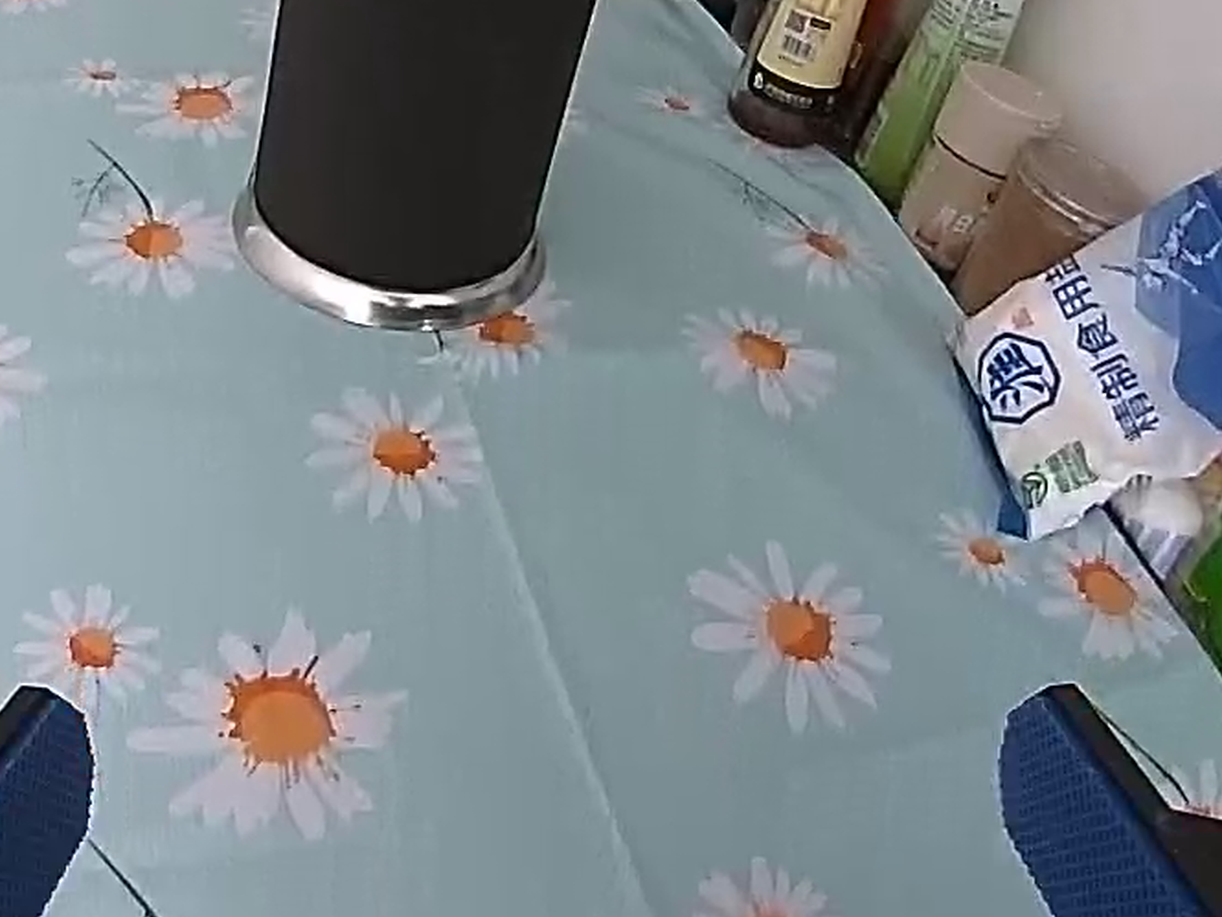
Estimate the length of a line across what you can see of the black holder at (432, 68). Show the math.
Real size ~ 10.1 cm
Edges: (275, 36), (567, 102)
Size in the image = sqrt((567 - 275)**2 + (102 - 36)**2) = 299 px
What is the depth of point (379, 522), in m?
0.329
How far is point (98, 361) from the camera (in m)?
0.349
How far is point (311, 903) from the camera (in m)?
0.237
